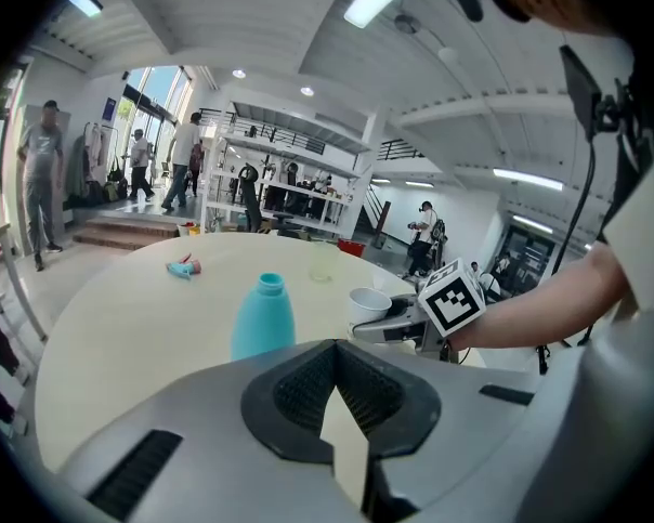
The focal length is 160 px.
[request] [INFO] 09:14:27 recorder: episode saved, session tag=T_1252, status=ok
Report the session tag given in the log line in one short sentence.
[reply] The session tag is T_1252.
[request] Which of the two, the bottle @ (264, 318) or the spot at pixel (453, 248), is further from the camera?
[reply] spot at pixel (453, 248)
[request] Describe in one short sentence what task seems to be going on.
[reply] Someone seems to be using hand-held grippers to handle items on a round table.
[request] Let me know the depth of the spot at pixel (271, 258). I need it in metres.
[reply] 0.52
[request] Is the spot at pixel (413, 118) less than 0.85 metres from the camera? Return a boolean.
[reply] False
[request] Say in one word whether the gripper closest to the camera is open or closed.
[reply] Open
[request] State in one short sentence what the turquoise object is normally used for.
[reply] It looks like a bottle, which is normally used for holding liquid.
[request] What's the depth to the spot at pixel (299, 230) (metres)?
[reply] 2.01
